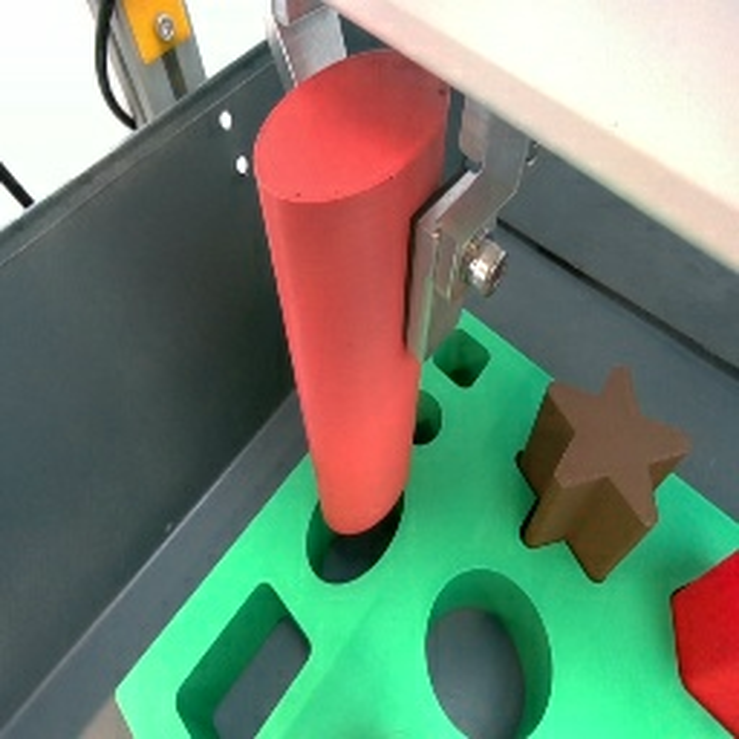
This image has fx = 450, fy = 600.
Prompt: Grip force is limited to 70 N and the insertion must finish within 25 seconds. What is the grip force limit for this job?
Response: The grip force limit is 70 N.

Prompt: Give me the direct distance from the spot at (x=116, y=460) to the board at (x=275, y=650).
Response: 4.5 inches.

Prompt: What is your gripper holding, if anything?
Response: Your gripper is holding a long, light-red block with an oval end.

Prompt: Check whether the distance from the camera to the board at (x=275, y=650) exceeds 6 inches.
Response: Yes.

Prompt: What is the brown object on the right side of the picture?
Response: It is a star-shaped block sitting in the green board.

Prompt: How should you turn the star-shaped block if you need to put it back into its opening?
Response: Line its points up with the hole.

